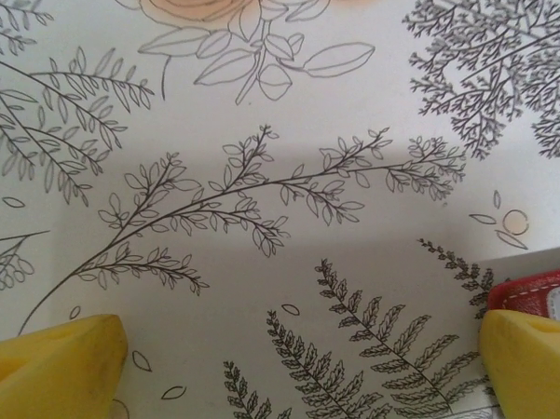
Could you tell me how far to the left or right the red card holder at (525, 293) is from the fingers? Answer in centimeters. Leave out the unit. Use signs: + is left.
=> -5.9
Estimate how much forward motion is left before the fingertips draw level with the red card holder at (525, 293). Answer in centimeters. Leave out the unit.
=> 0.6
